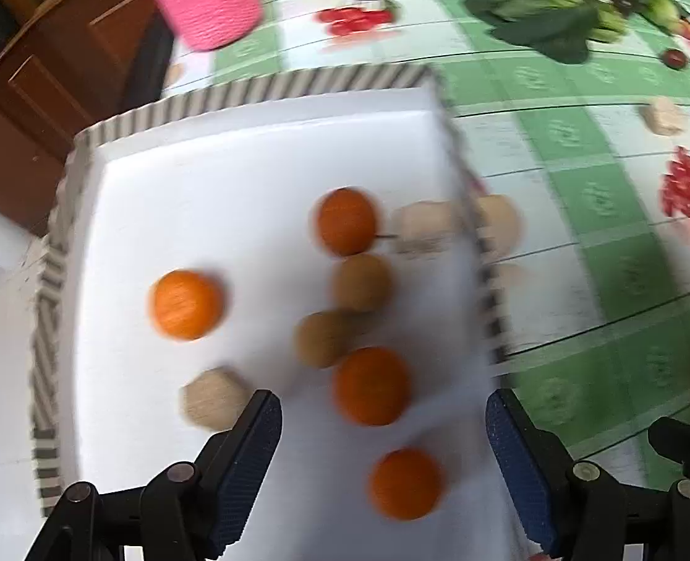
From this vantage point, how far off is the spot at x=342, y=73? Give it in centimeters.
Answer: 18.4 centimeters
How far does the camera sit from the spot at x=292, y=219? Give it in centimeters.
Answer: 19.3 centimeters
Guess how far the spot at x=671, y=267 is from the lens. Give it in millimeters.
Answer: 160 millimeters
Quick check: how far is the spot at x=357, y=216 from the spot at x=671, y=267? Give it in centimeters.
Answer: 18.2 centimeters
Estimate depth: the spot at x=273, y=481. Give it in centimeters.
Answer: 15.3 centimeters
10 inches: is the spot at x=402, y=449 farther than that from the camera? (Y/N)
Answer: N
